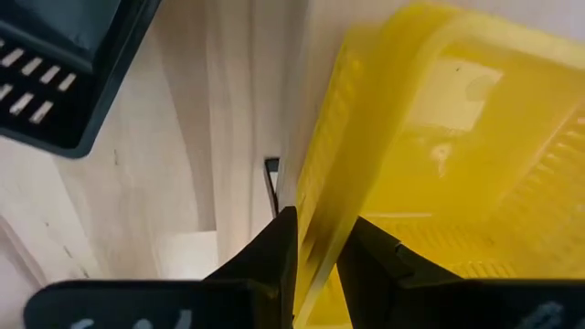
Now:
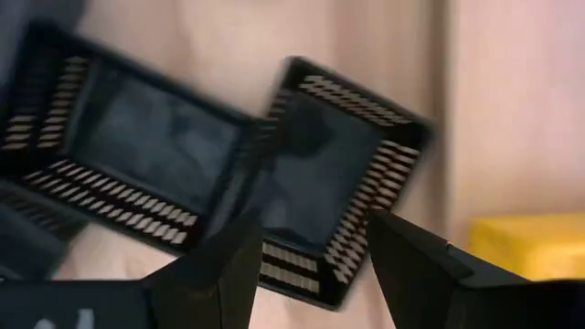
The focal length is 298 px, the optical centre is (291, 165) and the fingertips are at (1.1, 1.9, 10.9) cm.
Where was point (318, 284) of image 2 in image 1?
[50, 107]
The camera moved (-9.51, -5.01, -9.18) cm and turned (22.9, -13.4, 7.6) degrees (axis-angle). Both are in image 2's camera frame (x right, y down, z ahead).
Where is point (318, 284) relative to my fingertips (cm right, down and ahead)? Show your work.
In image 1: (50, 107)
Lens distortion: small
Without the rotation = (50, 107) rotated by (-22.9, 13.4, -7.6) degrees = (148, 252)
Disparity in x = 148 - 318 = -170 px
Pixels from centre = 148 - 291 = -143 px
Depth = (focal length * move right - pixels from centre * move ahead) / disparity = (298 * (-9.51) - (-143) * (-9.18)) / (-170) = (-2833.98 - 1312.74) / (-170) = -4146.72 / (-170) = 24.4 cm
Right of the camera = (x - centre x) * depth / focal length = (318 - 291) * 24.4 / 298 = 2.2 cm
Down from the camera = (y - centre y) * depth / focal length = (284 - 165) * 24.4 / 298 = 9.7 cm
From the fingertips = (right, down, depth) - fingertips = (2.2, 9.7, 24.4) - (1.1, 1.9, 10.9) = (1.1, 7.8, 13.5) cm
Between the fingers? no
